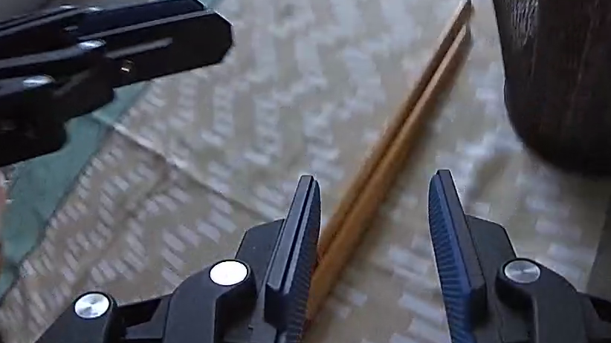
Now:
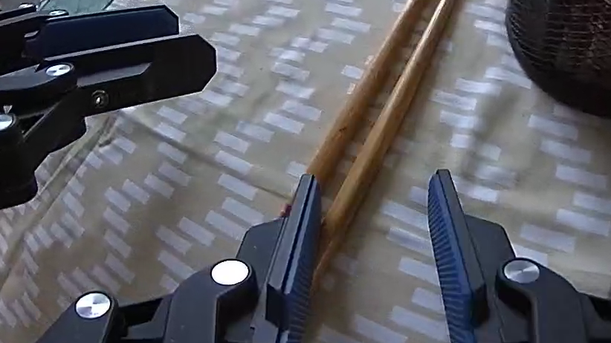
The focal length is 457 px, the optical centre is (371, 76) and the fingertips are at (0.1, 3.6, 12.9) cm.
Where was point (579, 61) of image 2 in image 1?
[557, 129]
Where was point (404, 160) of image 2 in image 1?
[407, 214]
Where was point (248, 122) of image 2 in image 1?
[283, 179]
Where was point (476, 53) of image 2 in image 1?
[475, 120]
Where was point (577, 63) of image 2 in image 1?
[556, 131]
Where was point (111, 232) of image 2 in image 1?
[167, 268]
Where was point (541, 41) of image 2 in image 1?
[526, 111]
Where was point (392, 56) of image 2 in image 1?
[401, 121]
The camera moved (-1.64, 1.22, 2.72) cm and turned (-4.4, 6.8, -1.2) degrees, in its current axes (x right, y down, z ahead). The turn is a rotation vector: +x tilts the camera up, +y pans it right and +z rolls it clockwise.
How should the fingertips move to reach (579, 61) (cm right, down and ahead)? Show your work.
Match in image 1: (557, 129)
Lens distortion: significant, but it mostly cancels in the depth
Corrected for the turn = (557, 129) rotated by (4.4, -6.8, 1.2) degrees = (495, 95)
Parallax in x = 495 - 579 = -84 px
Pixels from centre = 495 - 371 = 124 px
Depth = (focal length · move right - pixels from centre · move ahead) / parallax = (457 · (-1.64) - 124 · 2.72) / (-84) = (-749.48 - 337.28) / (-84) = -1086.76 / (-84) = 12.9 cm
Right of the camera ≈ 6.4 cm
Down from the camera ≈ -0.5 cm
From the fingertips = (right, down, depth) - fingertips = (6.4, -0.5, 12.9) - (0.1, 3.6, 12.9) = (6.3, -4.1, 0.0) cm
Between the fingers? no
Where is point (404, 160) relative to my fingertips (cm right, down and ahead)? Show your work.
Match in image 1: (407, 214)
Lens distortion: small
Corrected for the turn = (407, 214) rotated by (4.4, -6.8, 1.2) degrees = (350, 176)
Parallax in x = 350 - 404 = -54 px
Pixels from centre = 350 - 371 = -21 px
Depth = (focal length · move right - pixels from centre · move ahead) / parallax = (457 · (-1.64) - (-21) · 2.72) / (-54) = (-749.48 - (-57.12)) / (-54) = -692.36 / (-54) = 12.8 cm
Right of the camera = (x - centre x) · depth / focal length = (404 - 371) · 12.8 / 457 = 0.9 cm
Down from the camera = (y - centre y) · depth / focal length = (160 - 76) · 12.8 / 457 = 2.4 cm
From the fingertips = (right, down, depth) - fingertips = (0.9, 2.4, 12.8) - (0.1, 3.6, 12.9) = (0.8, -1.2, -0.1) cm
Between the fingers? maybe
